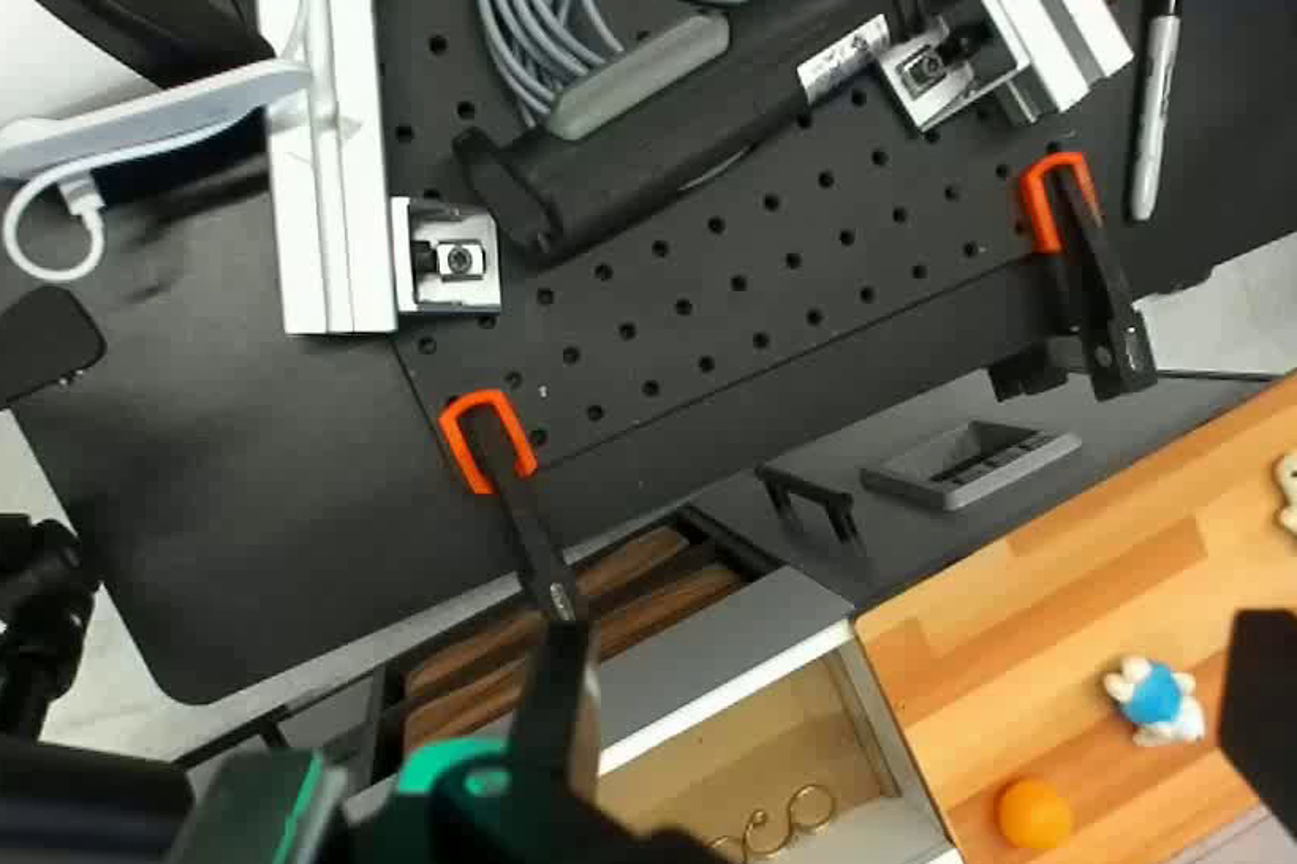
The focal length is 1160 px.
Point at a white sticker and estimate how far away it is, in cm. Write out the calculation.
Position in the image: (850, 54)
Edge pixels: (804, 86), (887, 26)
Size in the image = sqrt((887 - 804)**2 + (86 - 26)**2) = 102 px
Actual size ~ 4.1 cm
Distance from the camera = focal length * actual size / size in the image = 1160 * 4.1 / 102 = 46.6 cm
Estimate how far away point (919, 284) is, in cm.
50.2
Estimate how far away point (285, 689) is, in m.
1.18
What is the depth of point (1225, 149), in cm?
53.2
